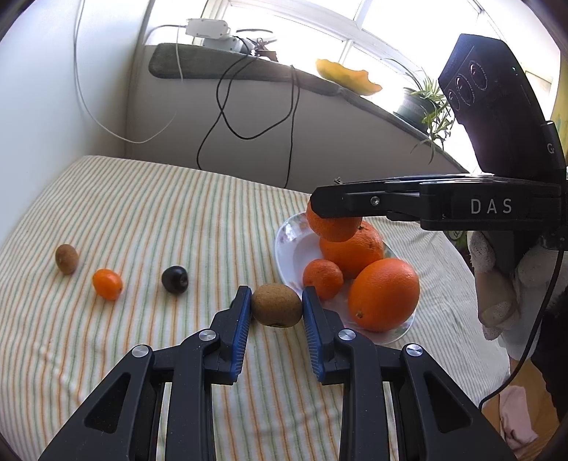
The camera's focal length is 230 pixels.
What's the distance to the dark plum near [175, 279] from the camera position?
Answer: 17 cm
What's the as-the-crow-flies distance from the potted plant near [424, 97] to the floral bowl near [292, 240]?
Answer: 54 cm
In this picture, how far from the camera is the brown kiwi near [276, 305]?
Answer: 11 cm
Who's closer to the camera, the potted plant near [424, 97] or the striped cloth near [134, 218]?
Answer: the striped cloth
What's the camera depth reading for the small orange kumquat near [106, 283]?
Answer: 13 cm
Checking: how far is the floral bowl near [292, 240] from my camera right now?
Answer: 24 cm
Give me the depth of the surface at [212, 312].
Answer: 17 cm
